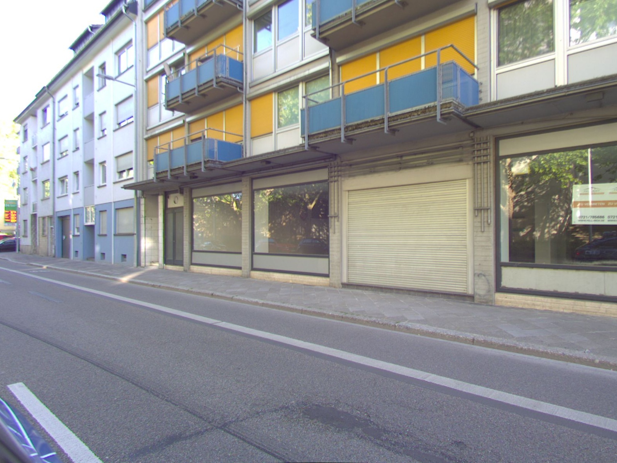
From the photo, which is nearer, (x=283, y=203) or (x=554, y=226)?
(x=554, y=226)

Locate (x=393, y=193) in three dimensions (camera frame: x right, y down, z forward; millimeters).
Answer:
(2092, -911, 9391)

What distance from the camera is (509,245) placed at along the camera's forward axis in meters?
7.98

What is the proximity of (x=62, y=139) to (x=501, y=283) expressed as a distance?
3097 cm

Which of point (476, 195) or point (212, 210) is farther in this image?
point (212, 210)

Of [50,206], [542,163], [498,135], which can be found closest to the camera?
[498,135]

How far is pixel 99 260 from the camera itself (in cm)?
2298

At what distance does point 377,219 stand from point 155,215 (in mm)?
13131

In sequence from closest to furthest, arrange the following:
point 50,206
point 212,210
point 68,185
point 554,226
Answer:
point 554,226, point 212,210, point 68,185, point 50,206

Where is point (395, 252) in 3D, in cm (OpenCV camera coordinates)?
(214, 49, 932)

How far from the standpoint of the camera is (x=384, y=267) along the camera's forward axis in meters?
9.62

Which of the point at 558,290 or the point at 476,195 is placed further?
the point at 476,195

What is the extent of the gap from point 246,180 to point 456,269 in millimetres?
7691

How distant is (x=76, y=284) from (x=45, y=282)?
1.62 m

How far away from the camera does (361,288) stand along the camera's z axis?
994 cm

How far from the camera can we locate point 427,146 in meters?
8.70

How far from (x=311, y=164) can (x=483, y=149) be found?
488 cm

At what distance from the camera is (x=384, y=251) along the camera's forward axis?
31.3ft

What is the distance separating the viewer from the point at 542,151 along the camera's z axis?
713cm

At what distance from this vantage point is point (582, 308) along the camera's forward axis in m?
6.67

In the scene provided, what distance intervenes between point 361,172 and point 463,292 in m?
3.82

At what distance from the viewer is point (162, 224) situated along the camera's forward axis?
17.5 metres

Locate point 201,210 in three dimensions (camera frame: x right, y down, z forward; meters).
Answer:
(-4.46, -0.85, 16.37)
